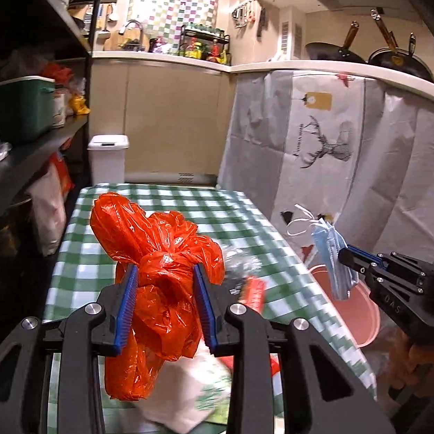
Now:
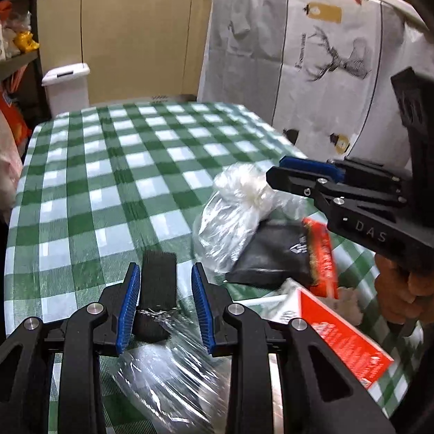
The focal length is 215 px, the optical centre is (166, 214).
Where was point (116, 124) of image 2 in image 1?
[140, 200]
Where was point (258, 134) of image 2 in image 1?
[244, 217]
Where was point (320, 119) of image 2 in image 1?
[310, 201]
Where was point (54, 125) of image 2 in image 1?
[97, 191]
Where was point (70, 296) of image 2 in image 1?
[92, 293]
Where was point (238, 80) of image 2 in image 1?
[250, 166]
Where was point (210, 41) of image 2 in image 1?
[232, 128]
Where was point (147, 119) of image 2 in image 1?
[163, 200]
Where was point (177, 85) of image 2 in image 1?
[202, 165]
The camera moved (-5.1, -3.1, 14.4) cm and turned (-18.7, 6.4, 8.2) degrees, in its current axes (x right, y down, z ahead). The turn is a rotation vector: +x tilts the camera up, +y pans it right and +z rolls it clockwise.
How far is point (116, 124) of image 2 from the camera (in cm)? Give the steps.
In image 1: (140, 200)
Lens distortion: too large to triangulate
Estimated depth ≈ 35.2 cm
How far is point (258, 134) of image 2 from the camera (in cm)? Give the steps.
In image 1: (244, 217)
Lens distortion: too large to triangulate
Estimated depth ≈ 36.9 cm
